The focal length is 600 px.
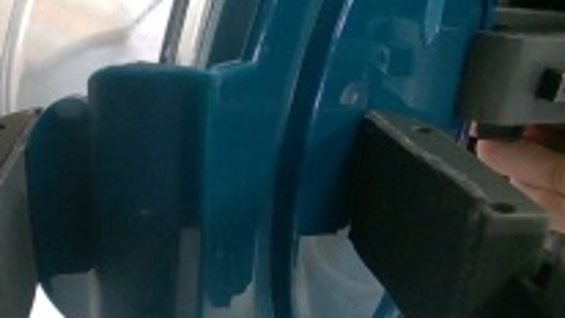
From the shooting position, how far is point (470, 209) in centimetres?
8.7

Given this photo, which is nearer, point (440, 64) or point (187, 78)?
point (187, 78)

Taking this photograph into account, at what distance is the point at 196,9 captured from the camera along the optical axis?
92 millimetres

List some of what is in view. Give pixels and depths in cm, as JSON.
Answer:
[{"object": "lid", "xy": [352, 47], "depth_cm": 10.8}]

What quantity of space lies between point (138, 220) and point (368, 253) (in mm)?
49

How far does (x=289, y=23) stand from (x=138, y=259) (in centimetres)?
4.3

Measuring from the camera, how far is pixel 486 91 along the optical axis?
0.175 metres

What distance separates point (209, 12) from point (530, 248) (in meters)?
0.056

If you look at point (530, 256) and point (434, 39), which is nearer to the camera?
point (530, 256)

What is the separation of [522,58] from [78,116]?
0.123 m

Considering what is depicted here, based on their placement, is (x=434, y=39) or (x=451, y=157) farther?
(x=434, y=39)

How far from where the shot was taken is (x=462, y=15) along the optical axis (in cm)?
17.0

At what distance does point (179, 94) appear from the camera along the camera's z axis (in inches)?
3.26

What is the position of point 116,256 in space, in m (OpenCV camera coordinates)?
(-0.026, 0.015, 0.091)

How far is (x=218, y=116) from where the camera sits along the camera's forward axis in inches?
3.33

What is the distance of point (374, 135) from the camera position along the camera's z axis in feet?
0.378

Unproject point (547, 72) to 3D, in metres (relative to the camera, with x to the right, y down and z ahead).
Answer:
(0.069, -0.023, 0.177)

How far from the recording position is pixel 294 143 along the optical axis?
10.3cm
